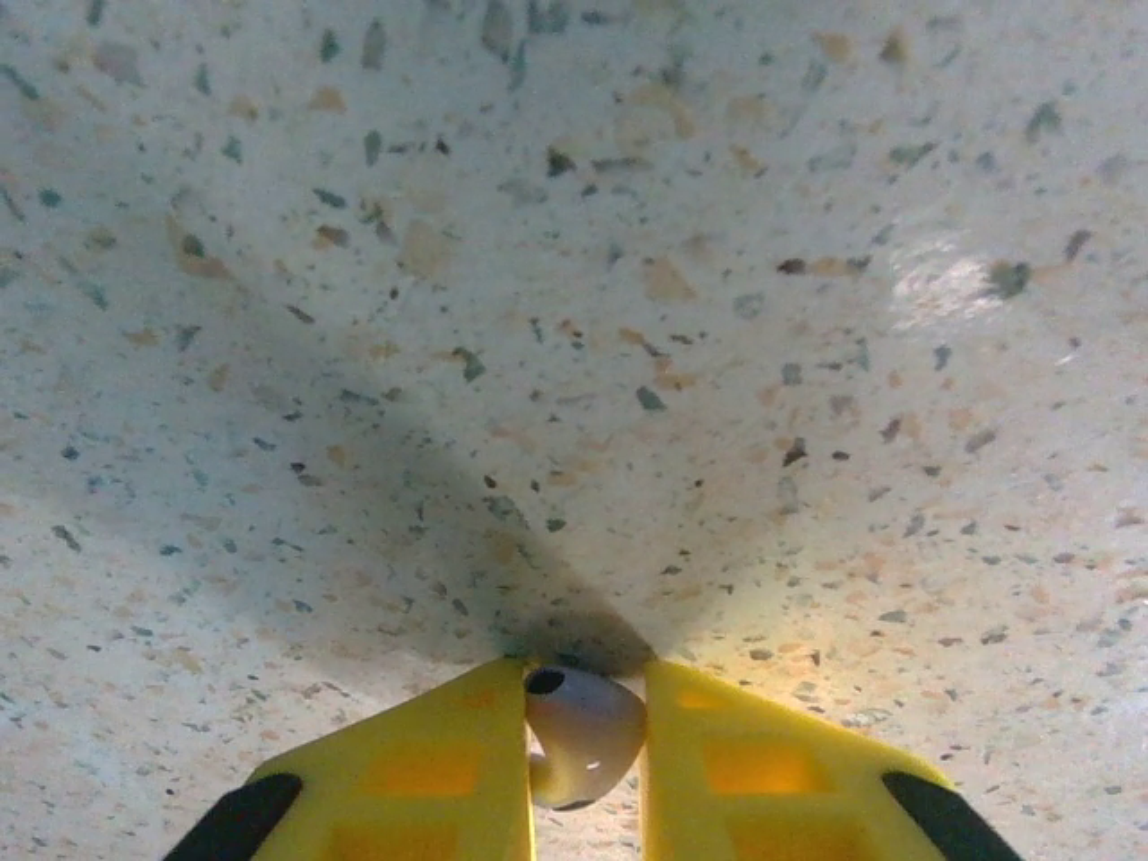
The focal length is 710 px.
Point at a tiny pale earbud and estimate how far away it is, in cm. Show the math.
Position in the image: (587, 721)
Edge pixels: (583, 671), (590, 802)
Span in the image = √((590 - 583)² + (802 - 671)²) = 131 px
Physical span ≈ 1.6 cm
Distance from the camera = focal length · physical span / span in the image = 710 · 1.6 / 131 = 8.7 cm
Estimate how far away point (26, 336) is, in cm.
6.8
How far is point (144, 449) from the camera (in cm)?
7.5
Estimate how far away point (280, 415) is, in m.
0.071
